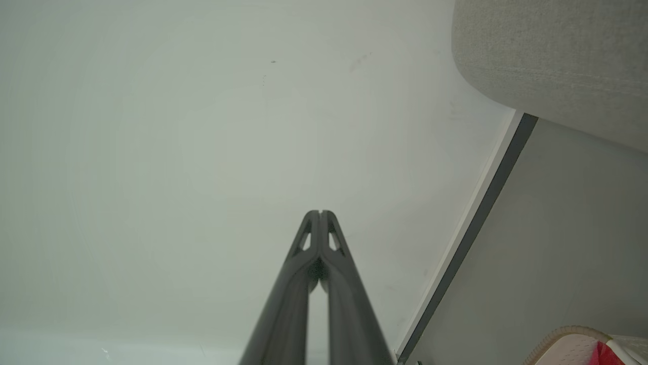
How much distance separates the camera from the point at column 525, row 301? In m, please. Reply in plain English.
The camera is 0.538 metres from the point at column 525, row 301.
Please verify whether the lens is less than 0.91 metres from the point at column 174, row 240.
yes
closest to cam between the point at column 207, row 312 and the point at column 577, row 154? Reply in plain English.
That would be the point at column 577, row 154.
